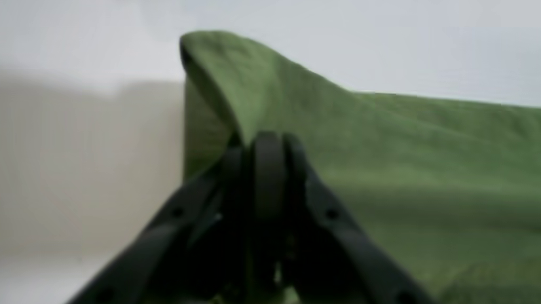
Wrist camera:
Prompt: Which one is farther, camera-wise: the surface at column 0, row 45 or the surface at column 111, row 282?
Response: the surface at column 0, row 45

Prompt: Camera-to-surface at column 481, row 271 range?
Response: 0.195 meters

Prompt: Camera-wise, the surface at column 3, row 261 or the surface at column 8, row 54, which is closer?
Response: the surface at column 3, row 261

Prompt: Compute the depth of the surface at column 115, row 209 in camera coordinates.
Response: 0.170 meters

